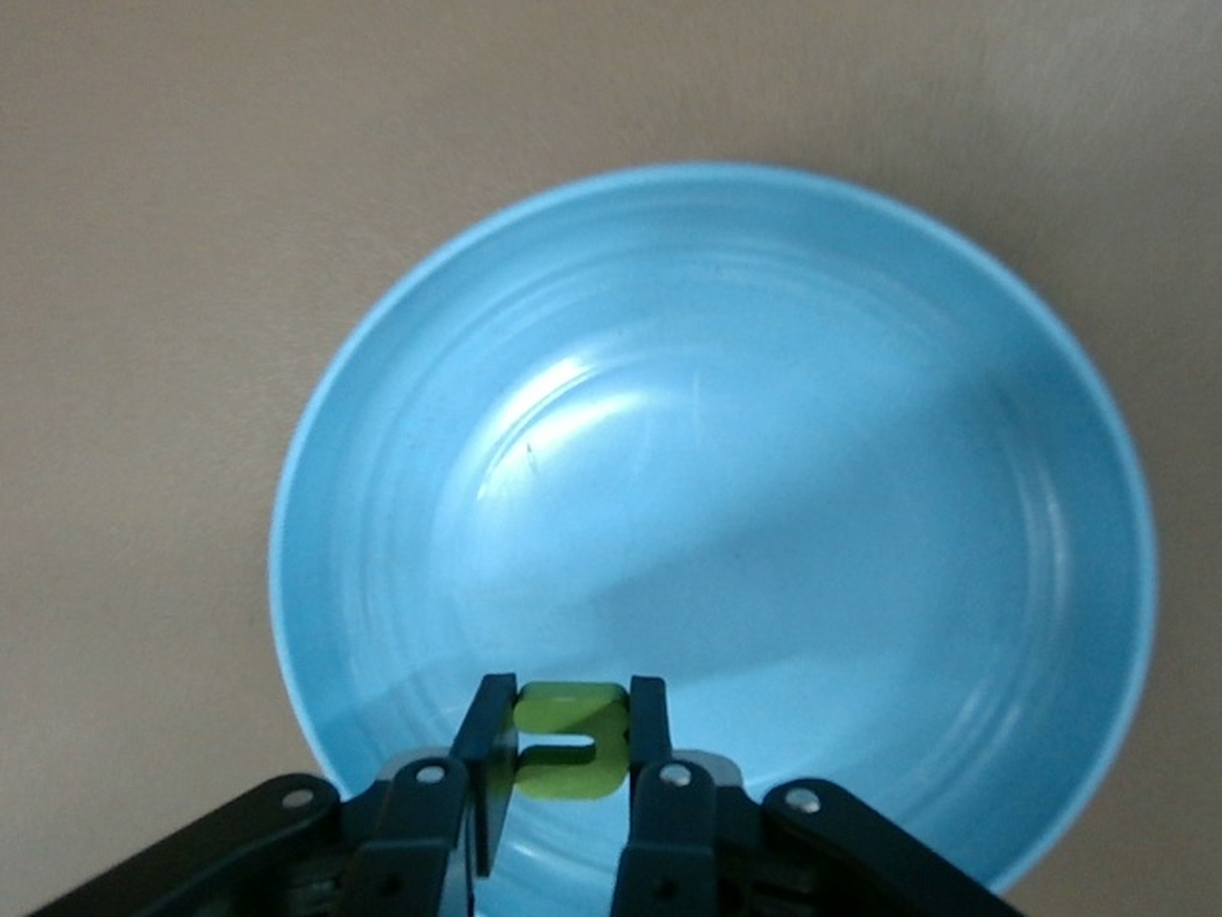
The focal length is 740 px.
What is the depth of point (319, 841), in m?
0.106
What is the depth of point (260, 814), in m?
0.105
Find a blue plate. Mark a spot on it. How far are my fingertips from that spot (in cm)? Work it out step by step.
Where the fingertips would meet: pixel (570, 746), depth ≈ 16.4 cm
Blue plate: pixel (728, 430), depth ≈ 17.9 cm
Forward = object depth - fingertip depth = 17.9 - 16.4 = 1.5 cm
Right of the fingertips ≈ 3.7 cm
Down from the fingertips ≈ -7.1 cm
Distance = sqrt(forward^2 + right^2 + down^2) = sqrt(1.5^2 + 3.7^2 + (-7.1)^2) = 8.1 cm
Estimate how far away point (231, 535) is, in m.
0.201
